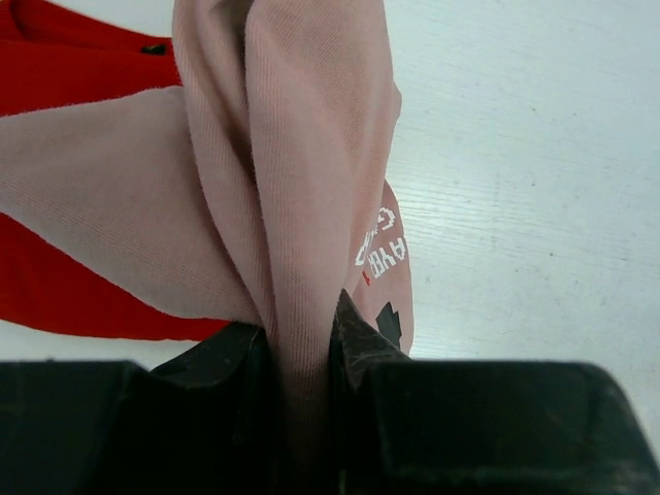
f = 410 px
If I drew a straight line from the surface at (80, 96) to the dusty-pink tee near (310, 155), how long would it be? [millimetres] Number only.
243
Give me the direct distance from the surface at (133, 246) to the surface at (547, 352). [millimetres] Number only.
361
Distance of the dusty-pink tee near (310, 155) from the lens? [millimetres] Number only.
109
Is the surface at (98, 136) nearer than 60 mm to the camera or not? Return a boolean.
false
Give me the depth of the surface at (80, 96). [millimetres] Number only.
273
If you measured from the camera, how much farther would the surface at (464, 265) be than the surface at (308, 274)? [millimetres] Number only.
234
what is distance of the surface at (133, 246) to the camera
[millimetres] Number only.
118
